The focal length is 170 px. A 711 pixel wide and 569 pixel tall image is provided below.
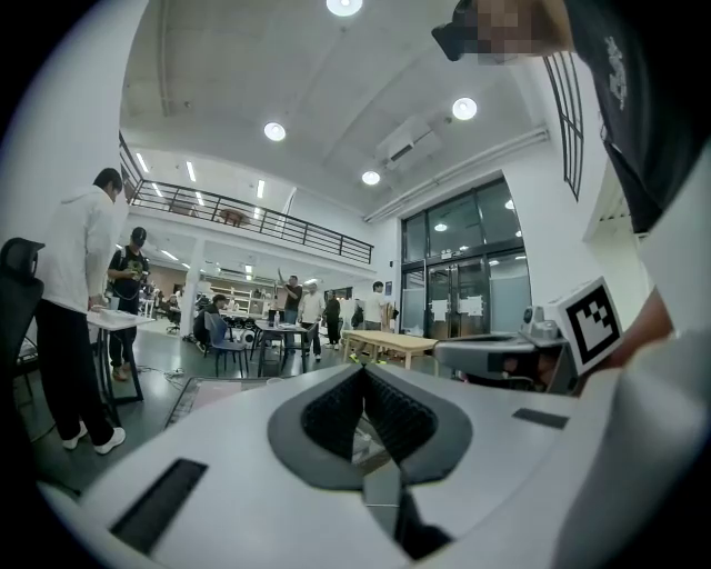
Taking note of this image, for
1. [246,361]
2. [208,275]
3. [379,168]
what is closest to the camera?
[246,361]

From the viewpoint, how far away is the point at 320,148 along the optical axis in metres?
4.107

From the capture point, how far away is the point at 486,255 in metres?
3.286

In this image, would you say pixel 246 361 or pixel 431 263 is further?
pixel 431 263

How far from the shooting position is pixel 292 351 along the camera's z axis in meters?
3.474

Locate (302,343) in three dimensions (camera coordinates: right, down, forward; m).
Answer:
(-0.748, 0.802, 2.152)

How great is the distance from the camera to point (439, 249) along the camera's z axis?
14.351ft

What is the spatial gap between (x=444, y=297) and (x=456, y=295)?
0.298 m

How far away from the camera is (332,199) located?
5.190 meters

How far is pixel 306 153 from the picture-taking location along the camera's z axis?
13.990 feet

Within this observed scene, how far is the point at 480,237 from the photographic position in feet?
11.357

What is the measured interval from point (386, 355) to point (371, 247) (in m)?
3.763

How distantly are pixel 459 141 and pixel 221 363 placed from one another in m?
7.036

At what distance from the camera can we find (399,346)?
64.99 inches

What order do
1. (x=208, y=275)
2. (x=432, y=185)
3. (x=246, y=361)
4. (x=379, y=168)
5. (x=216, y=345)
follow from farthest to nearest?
(x=379, y=168)
(x=432, y=185)
(x=208, y=275)
(x=246, y=361)
(x=216, y=345)

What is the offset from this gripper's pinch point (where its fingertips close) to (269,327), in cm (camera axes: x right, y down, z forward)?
(-118.1, 50.9, 193.6)

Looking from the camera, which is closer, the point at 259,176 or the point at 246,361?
the point at 246,361

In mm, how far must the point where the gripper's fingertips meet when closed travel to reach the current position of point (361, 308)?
5603

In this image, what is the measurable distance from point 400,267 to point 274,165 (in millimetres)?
4946

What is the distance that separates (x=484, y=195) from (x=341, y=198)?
433.6cm

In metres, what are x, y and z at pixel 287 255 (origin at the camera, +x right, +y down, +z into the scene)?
(-1.852, -0.786, 4.179)

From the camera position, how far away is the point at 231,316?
3.628 m

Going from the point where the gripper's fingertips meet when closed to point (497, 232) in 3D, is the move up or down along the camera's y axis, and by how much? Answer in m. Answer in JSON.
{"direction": "up", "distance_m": 1.262}

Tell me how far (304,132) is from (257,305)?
667.3 centimetres

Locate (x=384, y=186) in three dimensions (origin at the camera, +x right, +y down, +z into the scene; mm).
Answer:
(962, -3522, 5438)

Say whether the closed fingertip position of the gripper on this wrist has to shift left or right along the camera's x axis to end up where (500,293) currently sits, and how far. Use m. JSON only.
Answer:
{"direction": "right", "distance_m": 3.080}

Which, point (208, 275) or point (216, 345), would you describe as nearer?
point (216, 345)
